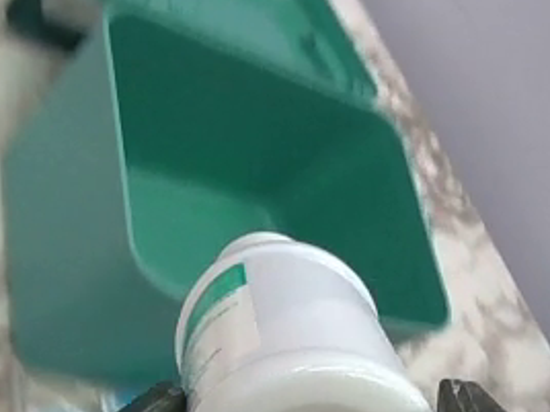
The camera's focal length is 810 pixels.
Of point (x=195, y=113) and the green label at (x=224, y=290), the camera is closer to the green label at (x=224, y=290).
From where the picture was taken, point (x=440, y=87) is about 869 mm away.
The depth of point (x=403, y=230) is 501 mm.
